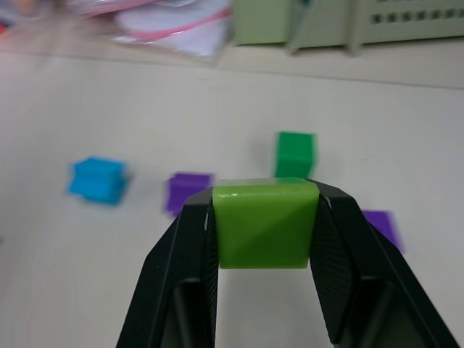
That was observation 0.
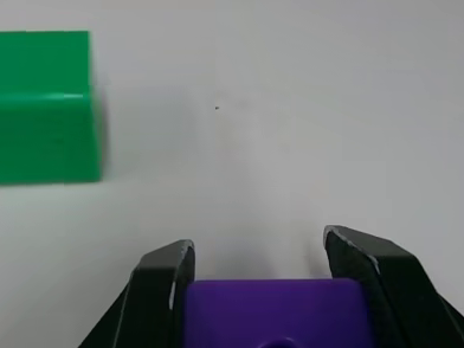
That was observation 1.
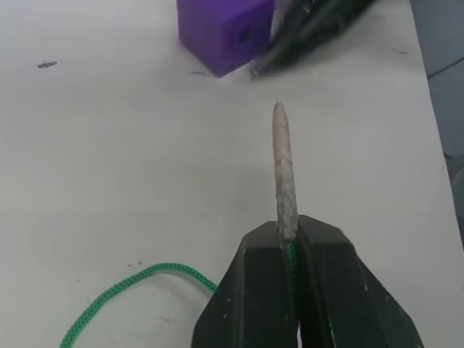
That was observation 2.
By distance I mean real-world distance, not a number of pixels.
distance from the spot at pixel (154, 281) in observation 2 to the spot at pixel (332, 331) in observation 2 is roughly 8 cm
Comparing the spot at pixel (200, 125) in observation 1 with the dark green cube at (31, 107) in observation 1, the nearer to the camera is the dark green cube at (31, 107) in observation 1.
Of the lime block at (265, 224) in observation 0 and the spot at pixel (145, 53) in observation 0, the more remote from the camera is the spot at pixel (145, 53) in observation 0.
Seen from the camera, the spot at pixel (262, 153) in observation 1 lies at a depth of 14 cm.
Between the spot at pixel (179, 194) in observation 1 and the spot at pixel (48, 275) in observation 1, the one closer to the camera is the spot at pixel (48, 275) in observation 1.
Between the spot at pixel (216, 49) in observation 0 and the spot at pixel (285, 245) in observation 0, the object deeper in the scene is the spot at pixel (216, 49) in observation 0.
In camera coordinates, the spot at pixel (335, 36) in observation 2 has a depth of 19 cm.
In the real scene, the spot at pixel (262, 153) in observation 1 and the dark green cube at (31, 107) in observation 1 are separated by 7 cm, point to point.
